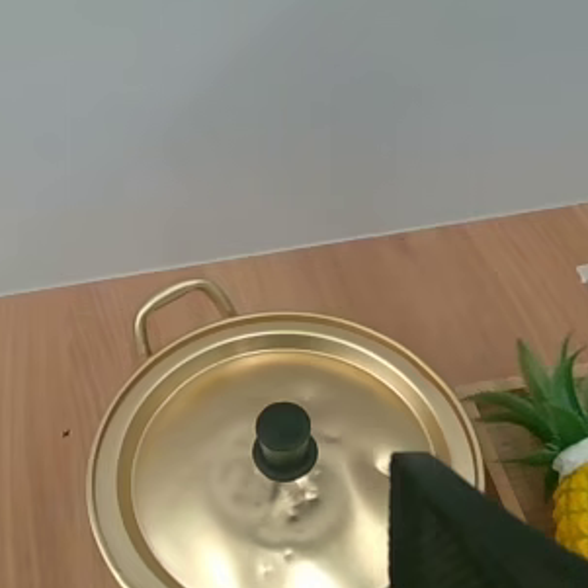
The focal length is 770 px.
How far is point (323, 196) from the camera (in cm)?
49.8
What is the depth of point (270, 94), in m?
0.434
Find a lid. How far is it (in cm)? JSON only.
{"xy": [241, 454], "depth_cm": 33.2}
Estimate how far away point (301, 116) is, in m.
0.450
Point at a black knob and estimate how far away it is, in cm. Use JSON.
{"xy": [284, 450], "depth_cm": 30.6}
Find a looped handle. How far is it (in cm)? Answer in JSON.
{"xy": [184, 288], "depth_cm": 38.3}
